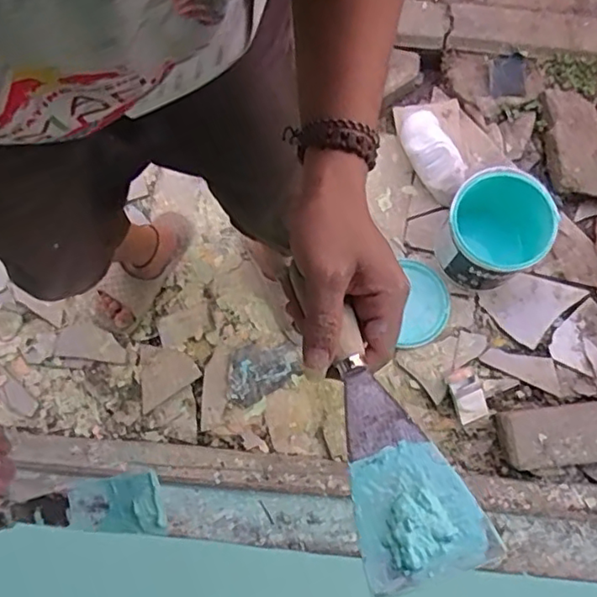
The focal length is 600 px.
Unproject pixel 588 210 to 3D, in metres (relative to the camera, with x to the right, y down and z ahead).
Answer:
(0.596, -0.181, 1.230)

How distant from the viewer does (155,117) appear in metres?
0.61

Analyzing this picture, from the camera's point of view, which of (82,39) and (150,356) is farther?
(150,356)

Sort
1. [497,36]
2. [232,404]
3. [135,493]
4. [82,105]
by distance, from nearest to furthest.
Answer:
[135,493] → [82,105] → [232,404] → [497,36]

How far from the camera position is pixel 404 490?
1.045 ft

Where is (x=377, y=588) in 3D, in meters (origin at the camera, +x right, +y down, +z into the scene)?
(0.040, 0.146, 0.302)

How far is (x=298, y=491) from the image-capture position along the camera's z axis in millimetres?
1107

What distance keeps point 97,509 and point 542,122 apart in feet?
3.99

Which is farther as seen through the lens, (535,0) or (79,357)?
(535,0)

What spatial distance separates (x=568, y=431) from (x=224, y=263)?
0.73 meters

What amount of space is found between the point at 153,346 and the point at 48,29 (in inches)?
38.36

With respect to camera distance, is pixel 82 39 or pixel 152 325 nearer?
pixel 82 39

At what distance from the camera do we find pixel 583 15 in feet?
4.26

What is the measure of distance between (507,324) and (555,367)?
12.0cm

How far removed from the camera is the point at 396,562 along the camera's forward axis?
30.4cm

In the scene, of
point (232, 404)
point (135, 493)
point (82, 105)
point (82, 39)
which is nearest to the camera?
point (82, 39)

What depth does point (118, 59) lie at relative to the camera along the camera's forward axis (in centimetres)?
31.2

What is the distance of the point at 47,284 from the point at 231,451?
0.50 m

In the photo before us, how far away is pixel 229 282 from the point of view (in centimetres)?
120.7

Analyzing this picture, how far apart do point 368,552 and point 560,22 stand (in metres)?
1.33

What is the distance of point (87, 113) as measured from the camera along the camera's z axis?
16.07 inches

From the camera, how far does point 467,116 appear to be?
4.227ft

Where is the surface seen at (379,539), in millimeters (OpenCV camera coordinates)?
(42, 125, 311)
